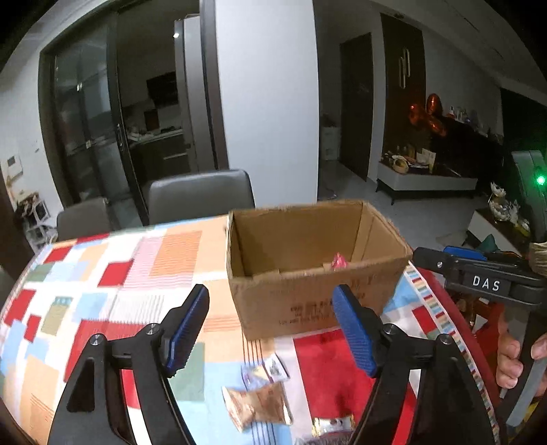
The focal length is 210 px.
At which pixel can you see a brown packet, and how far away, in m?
(260, 404), 0.194 m

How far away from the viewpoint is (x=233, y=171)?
2.179 feet

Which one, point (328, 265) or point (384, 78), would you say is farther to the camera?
point (384, 78)

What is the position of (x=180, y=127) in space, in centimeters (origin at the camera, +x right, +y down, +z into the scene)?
(-149.1, -173.4, 290.9)

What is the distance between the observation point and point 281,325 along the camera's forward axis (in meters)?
0.277

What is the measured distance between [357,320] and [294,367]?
0.233 m

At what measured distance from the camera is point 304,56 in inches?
36.51

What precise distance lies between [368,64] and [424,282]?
2.804 metres

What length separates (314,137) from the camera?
1252mm

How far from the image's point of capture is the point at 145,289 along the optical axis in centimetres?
39.7

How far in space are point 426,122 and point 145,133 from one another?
13.813 ft

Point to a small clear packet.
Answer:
(265,370)

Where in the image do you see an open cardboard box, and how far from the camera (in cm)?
(308, 301), 24.7 cm

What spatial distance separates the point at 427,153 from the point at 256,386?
278.2 cm

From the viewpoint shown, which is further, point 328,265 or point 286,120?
point 286,120

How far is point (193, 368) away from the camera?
262 millimetres

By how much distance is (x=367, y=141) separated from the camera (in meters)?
2.410

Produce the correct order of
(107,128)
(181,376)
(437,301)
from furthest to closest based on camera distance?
(107,128) > (437,301) > (181,376)

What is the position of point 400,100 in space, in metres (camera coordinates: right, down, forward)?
(1.488, -1.518, 1.713)

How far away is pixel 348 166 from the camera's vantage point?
121.70 inches
